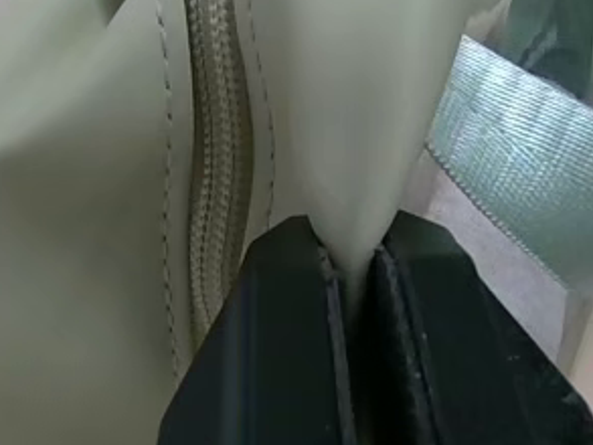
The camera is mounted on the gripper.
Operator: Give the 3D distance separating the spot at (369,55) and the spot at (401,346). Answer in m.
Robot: 0.035
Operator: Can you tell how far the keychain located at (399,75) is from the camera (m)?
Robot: no keychain in view
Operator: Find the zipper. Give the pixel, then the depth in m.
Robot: (213,114), 0.101 m
